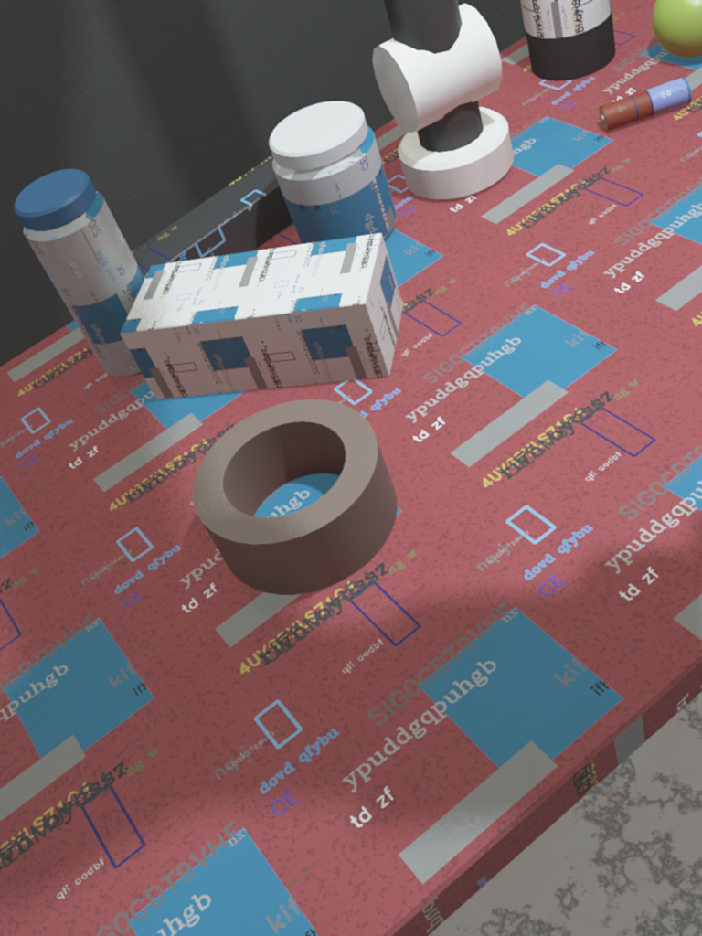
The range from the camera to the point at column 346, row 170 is 76.8 cm.
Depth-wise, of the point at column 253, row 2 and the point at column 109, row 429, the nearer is the point at column 109, row 429.
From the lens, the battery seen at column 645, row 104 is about 83.0 cm away.
